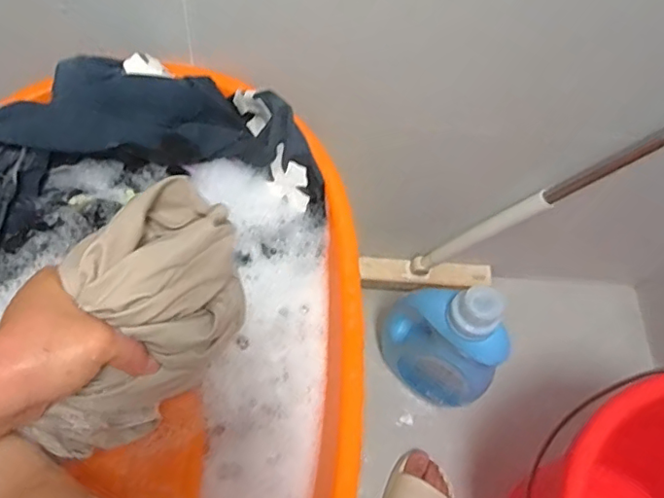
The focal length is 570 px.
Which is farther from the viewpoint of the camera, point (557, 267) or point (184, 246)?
point (557, 267)

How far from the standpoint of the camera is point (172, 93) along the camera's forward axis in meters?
0.54

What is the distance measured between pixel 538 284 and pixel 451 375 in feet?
1.48

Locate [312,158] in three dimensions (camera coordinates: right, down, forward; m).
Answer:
(-0.020, -0.089, 0.556)

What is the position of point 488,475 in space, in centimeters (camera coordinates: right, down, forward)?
(31.0, 45.1, 116.6)

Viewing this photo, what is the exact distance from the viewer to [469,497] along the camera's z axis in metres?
1.11

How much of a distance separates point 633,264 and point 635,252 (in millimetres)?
24

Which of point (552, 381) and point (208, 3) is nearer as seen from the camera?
point (208, 3)

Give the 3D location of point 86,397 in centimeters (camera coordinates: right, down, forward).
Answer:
(-15.8, 9.5, 35.6)

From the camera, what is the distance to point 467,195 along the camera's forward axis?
852 mm

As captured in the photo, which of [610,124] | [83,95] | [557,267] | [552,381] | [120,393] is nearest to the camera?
[120,393]

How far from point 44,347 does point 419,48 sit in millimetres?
558

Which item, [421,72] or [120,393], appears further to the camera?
[421,72]

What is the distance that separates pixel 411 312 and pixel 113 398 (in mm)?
541

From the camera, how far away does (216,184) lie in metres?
0.58

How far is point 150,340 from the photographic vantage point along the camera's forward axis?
1.153ft

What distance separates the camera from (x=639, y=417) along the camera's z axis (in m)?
0.97

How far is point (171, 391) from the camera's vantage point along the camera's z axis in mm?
406

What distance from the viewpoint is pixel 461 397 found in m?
0.87

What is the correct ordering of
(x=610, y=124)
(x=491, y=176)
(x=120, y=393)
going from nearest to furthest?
1. (x=120, y=393)
2. (x=610, y=124)
3. (x=491, y=176)

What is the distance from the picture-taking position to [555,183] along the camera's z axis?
77.4 cm

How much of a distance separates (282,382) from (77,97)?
0.33 meters

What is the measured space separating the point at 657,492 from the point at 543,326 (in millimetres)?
354
